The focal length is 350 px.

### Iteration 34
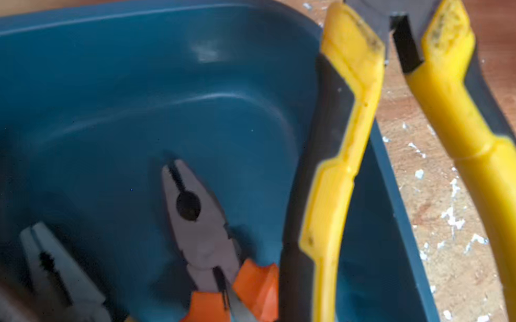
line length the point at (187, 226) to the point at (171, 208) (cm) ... 1.1
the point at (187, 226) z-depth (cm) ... 16.3

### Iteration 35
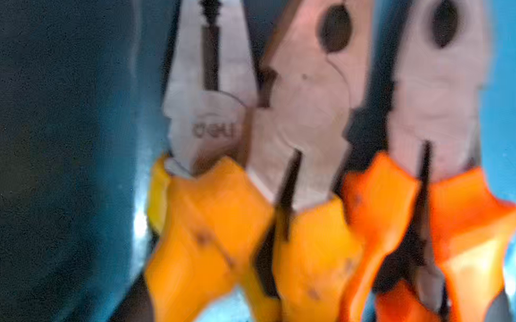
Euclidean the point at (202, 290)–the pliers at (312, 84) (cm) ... 4.8
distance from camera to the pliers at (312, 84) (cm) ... 7.9
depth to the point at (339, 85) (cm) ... 8.0

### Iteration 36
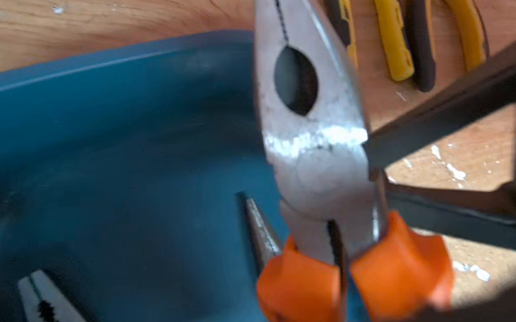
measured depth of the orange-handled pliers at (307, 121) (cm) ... 8.0
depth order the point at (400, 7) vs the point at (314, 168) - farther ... point at (400, 7)
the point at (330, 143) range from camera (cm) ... 8.0
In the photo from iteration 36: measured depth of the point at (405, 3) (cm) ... 25.6

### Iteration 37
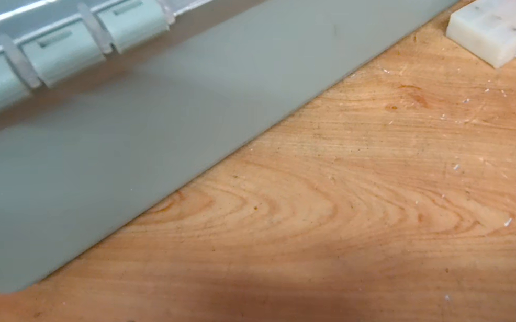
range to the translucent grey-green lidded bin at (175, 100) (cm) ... 14.1
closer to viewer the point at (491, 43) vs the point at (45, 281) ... point at (45, 281)
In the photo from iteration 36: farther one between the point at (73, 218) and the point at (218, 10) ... point at (218, 10)
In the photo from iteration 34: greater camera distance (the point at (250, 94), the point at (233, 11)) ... point at (250, 94)
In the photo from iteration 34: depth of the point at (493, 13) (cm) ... 23.9
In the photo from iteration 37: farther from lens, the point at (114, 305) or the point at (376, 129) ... point at (376, 129)
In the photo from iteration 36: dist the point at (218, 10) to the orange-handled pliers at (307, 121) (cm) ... 15.7
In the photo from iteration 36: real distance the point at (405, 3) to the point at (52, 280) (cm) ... 27.2
